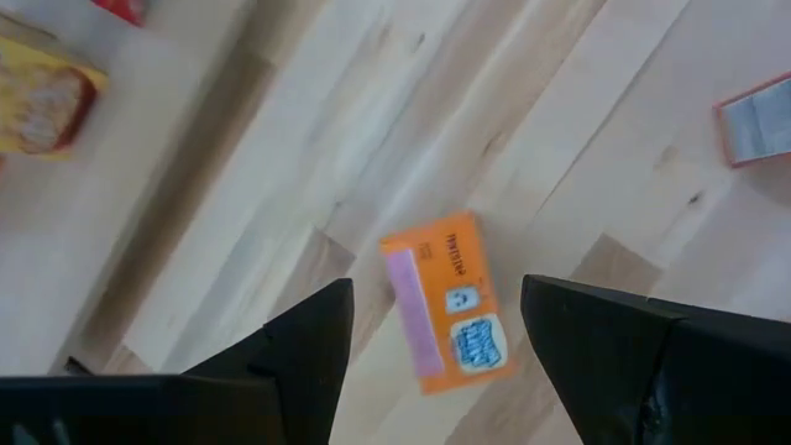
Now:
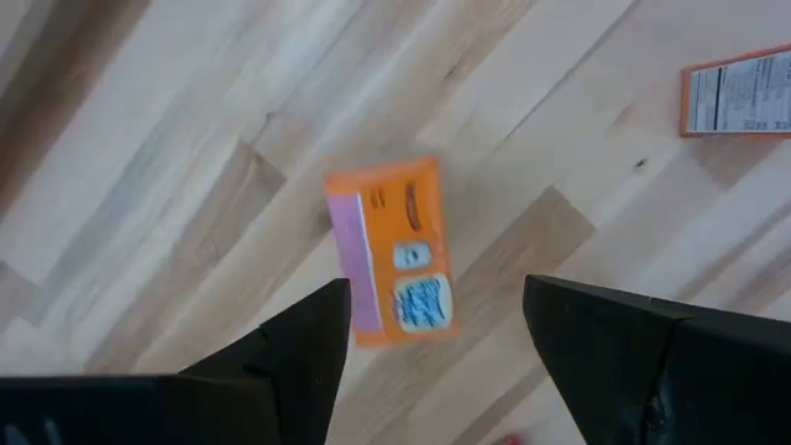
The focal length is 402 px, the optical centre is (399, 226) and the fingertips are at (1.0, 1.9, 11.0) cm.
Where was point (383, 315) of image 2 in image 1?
[444, 358]
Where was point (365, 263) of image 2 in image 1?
[422, 311]
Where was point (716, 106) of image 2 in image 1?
[758, 133]
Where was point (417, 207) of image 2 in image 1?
[460, 254]
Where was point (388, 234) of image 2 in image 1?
[439, 281]
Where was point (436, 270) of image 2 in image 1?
[486, 310]
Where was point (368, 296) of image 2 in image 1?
[429, 341]
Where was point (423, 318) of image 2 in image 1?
[480, 357]
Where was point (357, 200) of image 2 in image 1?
[409, 254]
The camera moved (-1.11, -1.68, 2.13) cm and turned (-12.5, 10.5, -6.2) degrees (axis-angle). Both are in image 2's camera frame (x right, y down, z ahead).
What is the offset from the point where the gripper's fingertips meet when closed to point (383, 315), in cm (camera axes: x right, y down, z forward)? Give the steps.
Same point in image 1: (444, 358)
Lens distortion: small
Without the rotation = (444, 358) rotated by (12.5, -10.5, 6.2) degrees = (360, 266)
Parallax in y = 266 - 315 = -49 px
Pixels from centre = 266 - 226 = 40 px
Depth = (focal length · move down - pixels from centre · move ahead) / parallax = (402 · (-1.68) - 40 · 2.13) / (-49) = (-675.36 - 85.2) / (-49) = -760.56 / (-49) = 15.5 cm
Right of the camera = (x - centre x) · depth / focal length = (383 - 399) · 15.5 / 402 = -0.6 cm
Down from the camera = (y - centre y) · depth / focal length = (315 - 226) · 15.5 / 402 = 3.4 cm
From the fingertips = (right, down, depth) - fingertips = (-0.6, 3.4, 15.5) - (1.0, 1.9, 11.0) = (-1.6, 1.5, 4.5) cm
Between the fingers? no
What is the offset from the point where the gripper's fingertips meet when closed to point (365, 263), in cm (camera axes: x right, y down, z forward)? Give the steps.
Same point in image 1: (422, 311)
Lens distortion: small
Without the rotation = (422, 311) rotated by (12.5, -10.5, 6.2) degrees = (344, 220)
Parallax in y = 220 - 263 = -43 px
Pixels from centre = 220 - 226 = -6 px
Depth = (focal length · move down - pixels from centre · move ahead) / parallax = (402 · (-1.68) - (-6) · 2.13) / (-43) = (-675.36 - (-12.78)) / (-43) = -662.58 / (-43) = 15.4 cm
Right of the camera = (x - centre x) · depth / focal length = (365 - 399) · 15.4 / 402 = -1.3 cm
Down from the camera = (y - centre y) · depth / focal length = (263 - 226) · 15.4 / 402 = 1.4 cm
From the fingertips = (right, down, depth) - fingertips = (-1.3, 1.4, 15.4) - (1.0, 1.9, 11.0) = (-2.3, -0.5, 4.4) cm
Between the fingers? no
